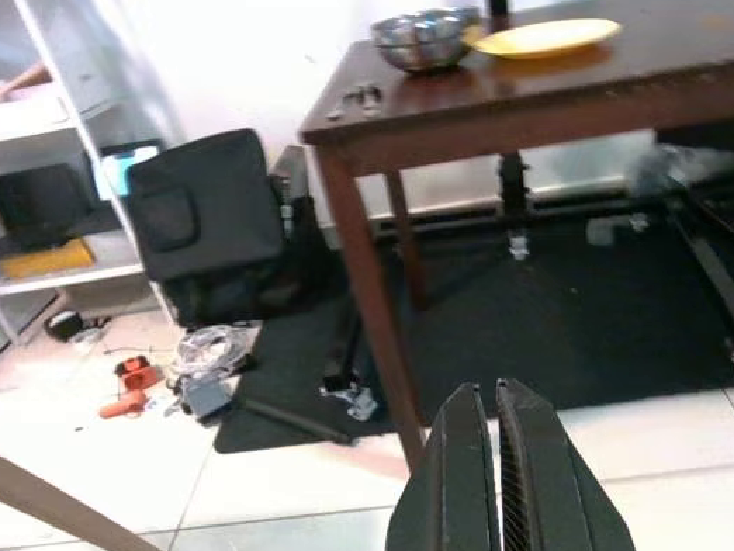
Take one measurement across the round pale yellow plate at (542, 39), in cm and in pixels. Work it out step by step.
Real size ≈ 21.1 cm
Opposite edges: (480, 50), (620, 27)
Apparent size = √((620 − 480)² + (50 − 27)²) = 142 px
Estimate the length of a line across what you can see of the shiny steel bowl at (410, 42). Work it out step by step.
Real size ≈ 12.2 cm
Opposite edges: (376, 48), (462, 34)
Apparent size = √((462 − 376)² + (48 − 34)²) = 87 px
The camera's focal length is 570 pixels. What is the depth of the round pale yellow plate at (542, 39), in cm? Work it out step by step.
Depth = focal length × real size / apparent size = 570 × 21.1 / 142 = 84.7 cm
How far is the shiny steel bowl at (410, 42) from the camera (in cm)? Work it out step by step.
Depth = focal length × real size / apparent size = 570 × 12.2 / 87 = 79.9 cm
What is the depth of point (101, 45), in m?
1.501
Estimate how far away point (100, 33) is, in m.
1.484
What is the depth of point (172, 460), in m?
1.172
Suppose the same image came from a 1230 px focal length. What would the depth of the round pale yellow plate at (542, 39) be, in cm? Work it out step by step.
Depth = focal length × real size / apparent size = 1230 × 21.1 / 142 = 182.8 cm
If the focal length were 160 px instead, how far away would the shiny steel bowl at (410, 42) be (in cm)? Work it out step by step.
Depth = focal length × real size / apparent size = 160 × 12.2 / 87 = 22.4 cm
